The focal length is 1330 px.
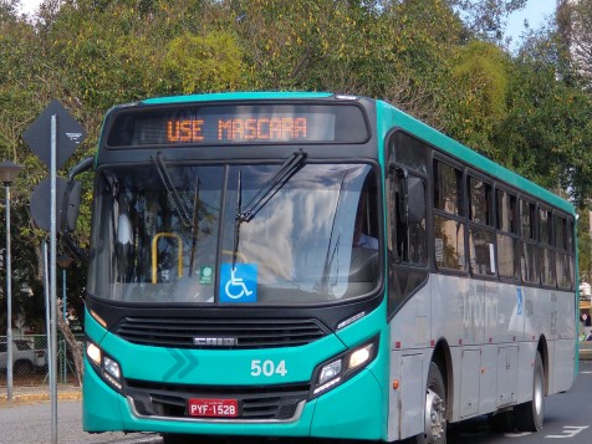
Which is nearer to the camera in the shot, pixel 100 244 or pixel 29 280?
pixel 100 244

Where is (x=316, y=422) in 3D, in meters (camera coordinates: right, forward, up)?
(0.16, 10.51, -1.58)

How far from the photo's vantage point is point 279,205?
35.7 ft

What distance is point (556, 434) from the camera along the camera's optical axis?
17.5 metres

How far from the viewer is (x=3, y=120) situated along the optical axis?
29.8 m

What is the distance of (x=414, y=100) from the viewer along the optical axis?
32989mm

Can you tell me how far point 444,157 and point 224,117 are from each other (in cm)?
302

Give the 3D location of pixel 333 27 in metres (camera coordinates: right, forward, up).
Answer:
(0.91, 31.86, 4.64)

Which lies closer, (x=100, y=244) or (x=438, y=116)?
(x=100, y=244)

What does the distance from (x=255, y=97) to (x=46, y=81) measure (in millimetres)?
19599

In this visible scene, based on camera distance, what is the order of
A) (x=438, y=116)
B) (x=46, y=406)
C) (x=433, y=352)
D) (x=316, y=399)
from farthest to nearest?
(x=438, y=116) → (x=46, y=406) → (x=433, y=352) → (x=316, y=399)

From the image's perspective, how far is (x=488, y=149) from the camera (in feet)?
136

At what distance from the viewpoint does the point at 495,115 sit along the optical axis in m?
42.3

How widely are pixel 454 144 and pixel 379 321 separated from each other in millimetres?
3746

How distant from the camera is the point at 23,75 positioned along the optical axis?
103ft

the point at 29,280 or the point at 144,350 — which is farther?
the point at 29,280

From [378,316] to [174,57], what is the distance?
67.0 ft

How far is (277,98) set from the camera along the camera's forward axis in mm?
11358

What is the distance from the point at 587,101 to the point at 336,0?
1285 cm

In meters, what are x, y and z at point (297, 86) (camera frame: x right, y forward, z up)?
(0.05, 32.38, 3.29)

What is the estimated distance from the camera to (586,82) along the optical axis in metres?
49.7

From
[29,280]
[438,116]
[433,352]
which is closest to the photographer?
[433,352]

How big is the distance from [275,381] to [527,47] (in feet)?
124
